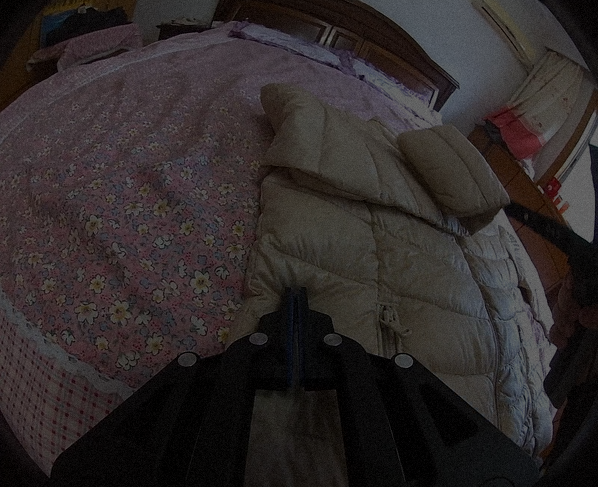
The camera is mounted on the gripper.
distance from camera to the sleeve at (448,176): 17.9cm.
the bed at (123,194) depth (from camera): 10.3cm.
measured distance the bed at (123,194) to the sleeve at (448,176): 26.3cm.
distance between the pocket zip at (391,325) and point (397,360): 5.2cm.
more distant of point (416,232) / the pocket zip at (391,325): Point (416,232).
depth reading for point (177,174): 12.8cm.
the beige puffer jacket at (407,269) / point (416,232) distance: 4.6cm.
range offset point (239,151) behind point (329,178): 2.5cm.
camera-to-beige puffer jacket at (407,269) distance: 13.8cm.
